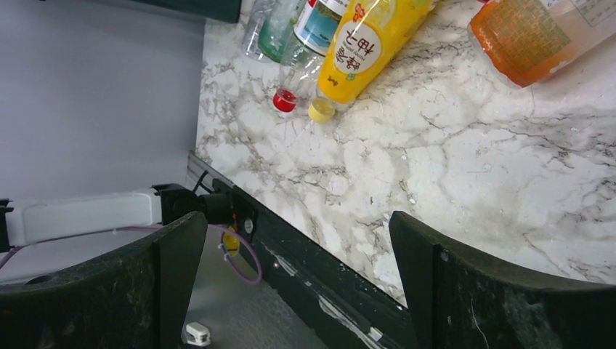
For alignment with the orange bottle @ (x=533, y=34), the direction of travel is right.
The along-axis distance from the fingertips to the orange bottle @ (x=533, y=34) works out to 10.0 cm.
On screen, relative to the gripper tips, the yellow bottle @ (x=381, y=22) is higher.
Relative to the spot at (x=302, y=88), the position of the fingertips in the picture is lower.
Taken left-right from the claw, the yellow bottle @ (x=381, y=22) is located 7.2 cm to the right.
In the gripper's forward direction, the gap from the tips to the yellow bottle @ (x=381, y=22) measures 19.8 cm.
